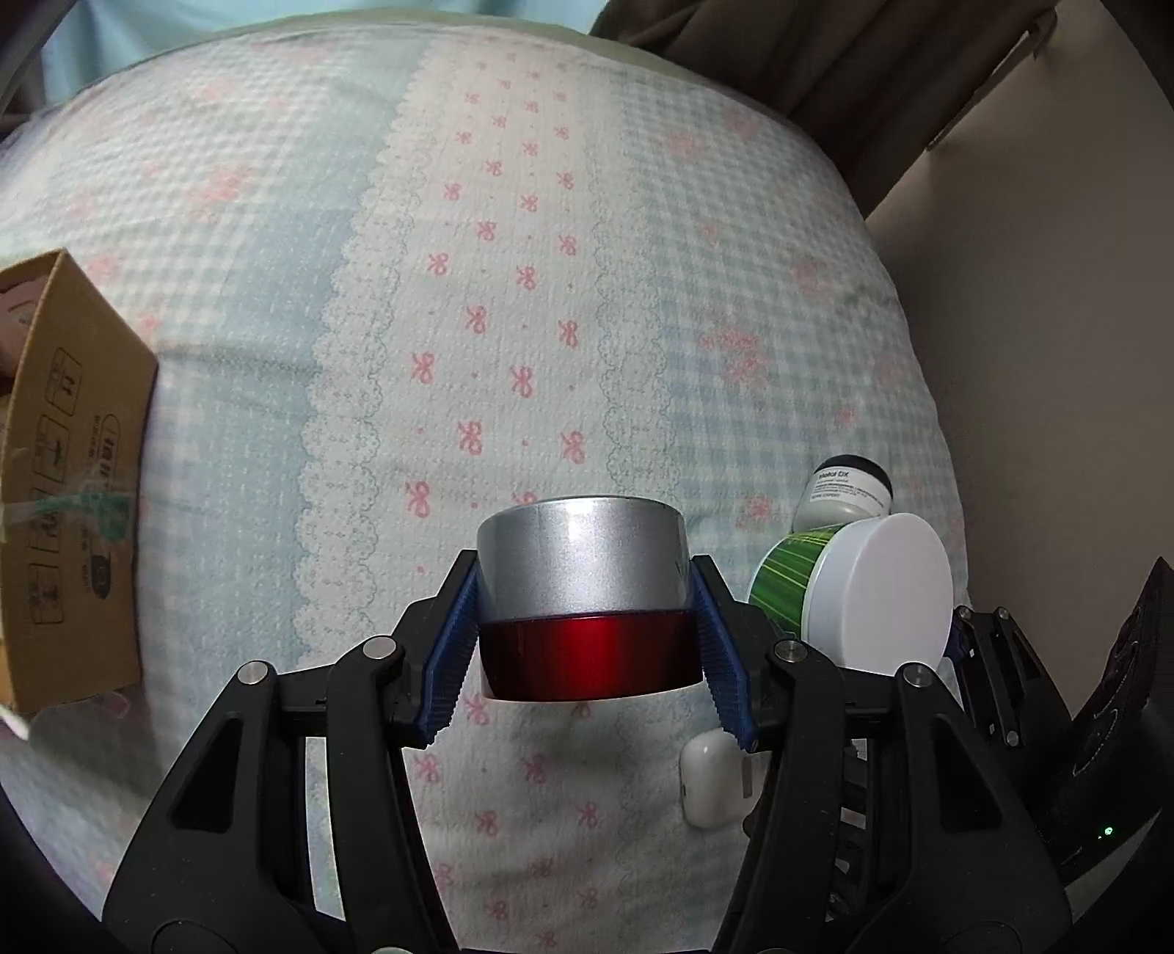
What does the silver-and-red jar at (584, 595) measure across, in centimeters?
about 4.8 centimeters
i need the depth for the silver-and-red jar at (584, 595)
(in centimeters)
about 8.4 centimeters
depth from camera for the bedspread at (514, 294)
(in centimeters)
about 22.2 centimeters
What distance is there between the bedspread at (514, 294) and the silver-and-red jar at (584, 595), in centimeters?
about 17.9 centimeters
